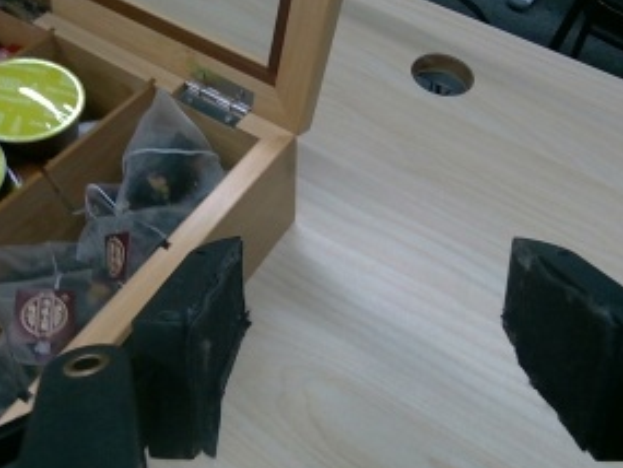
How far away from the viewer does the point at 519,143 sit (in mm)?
334

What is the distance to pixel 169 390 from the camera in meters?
0.070

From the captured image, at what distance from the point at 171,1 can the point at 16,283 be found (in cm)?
30.6

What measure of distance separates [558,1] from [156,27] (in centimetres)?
172.1

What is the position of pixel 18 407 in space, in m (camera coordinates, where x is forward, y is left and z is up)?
(0.156, 0.094, -0.056)

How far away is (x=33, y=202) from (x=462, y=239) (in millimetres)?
228

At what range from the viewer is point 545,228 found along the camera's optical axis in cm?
29.6

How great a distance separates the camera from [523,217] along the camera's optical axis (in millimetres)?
300

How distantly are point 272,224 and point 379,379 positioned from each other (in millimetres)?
99

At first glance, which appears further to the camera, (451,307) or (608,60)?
(608,60)

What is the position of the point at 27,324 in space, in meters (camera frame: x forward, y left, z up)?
(0.177, 0.103, -0.033)

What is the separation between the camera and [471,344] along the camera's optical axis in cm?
25.3

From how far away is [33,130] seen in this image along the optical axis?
228 mm

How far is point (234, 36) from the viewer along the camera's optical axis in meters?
0.382

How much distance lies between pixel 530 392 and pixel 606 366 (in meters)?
0.200

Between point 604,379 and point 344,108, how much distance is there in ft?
0.988

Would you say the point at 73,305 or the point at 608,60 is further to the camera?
the point at 608,60

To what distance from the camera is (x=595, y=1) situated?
34.21 inches

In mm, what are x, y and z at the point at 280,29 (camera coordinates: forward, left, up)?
(210, 13, 90)

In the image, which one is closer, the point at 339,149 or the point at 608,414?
the point at 608,414

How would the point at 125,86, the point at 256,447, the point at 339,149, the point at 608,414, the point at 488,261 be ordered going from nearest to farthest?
the point at 608,414 → the point at 256,447 → the point at 125,86 → the point at 488,261 → the point at 339,149

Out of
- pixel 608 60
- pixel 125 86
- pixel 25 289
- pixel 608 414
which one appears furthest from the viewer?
pixel 608 60

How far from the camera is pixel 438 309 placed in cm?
26.4
